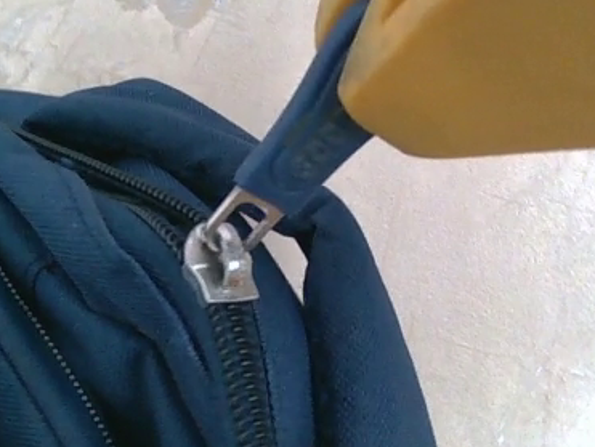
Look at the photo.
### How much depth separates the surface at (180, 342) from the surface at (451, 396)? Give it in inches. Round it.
~4 in

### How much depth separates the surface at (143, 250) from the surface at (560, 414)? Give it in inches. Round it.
~3 in

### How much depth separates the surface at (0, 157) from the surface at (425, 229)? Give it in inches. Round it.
~4 in

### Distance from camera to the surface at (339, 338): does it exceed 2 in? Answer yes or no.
yes

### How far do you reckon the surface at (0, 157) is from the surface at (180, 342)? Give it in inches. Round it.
~2 in

